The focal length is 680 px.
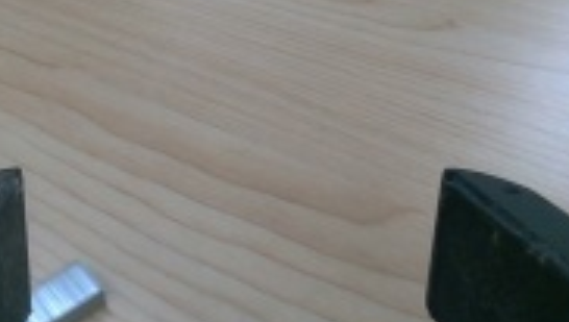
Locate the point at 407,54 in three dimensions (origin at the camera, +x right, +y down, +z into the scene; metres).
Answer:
(0.044, -0.039, 0.263)

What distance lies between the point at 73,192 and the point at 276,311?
7.4 cm

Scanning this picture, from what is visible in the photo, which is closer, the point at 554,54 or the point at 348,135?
the point at 348,135

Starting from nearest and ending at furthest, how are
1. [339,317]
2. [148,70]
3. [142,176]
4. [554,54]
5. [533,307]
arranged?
1. [533,307]
2. [339,317]
3. [142,176]
4. [148,70]
5. [554,54]

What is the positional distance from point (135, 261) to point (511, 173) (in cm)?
12.0

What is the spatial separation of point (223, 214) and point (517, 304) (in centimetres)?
12.8

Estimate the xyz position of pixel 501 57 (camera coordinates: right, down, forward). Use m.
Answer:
(0.078, -0.038, 0.265)

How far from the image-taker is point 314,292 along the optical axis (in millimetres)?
189

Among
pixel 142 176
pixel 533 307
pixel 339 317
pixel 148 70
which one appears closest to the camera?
pixel 533 307

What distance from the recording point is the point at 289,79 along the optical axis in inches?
9.82

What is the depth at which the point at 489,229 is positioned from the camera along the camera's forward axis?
0.090 metres

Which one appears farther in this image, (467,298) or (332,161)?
(332,161)

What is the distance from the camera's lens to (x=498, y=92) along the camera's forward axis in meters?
0.252

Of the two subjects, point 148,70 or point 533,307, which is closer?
point 533,307

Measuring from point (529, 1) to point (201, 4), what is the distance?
0.131 metres

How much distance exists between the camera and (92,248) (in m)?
0.193

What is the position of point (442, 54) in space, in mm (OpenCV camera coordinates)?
(57, -39, 264)

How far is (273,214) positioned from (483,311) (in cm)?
11.9

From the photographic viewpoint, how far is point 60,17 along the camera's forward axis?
266 mm

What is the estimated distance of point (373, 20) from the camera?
0.908ft

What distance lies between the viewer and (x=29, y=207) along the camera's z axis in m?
0.200

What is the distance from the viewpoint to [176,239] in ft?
0.648

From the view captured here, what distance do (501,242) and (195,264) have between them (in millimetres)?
118
